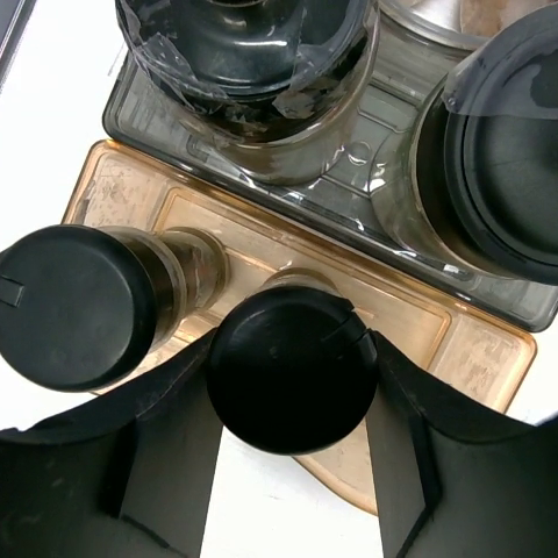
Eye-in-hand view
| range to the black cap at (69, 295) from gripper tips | 7.0 centimetres |
